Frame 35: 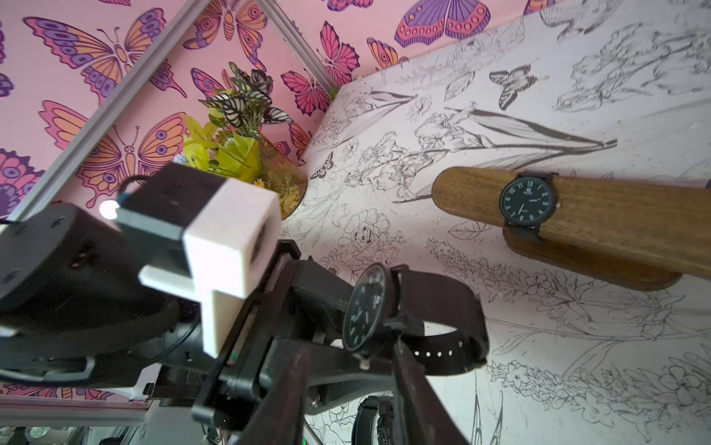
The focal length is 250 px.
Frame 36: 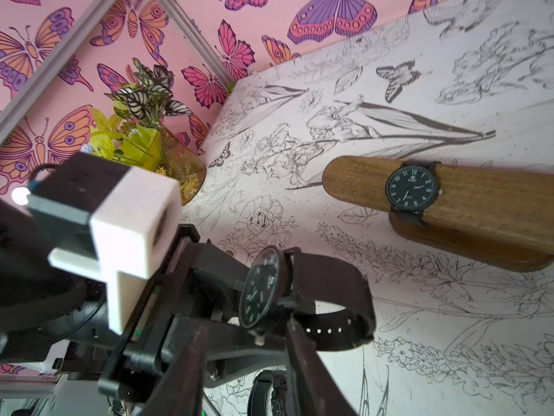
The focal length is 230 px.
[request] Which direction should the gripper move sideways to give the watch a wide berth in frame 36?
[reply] Left.
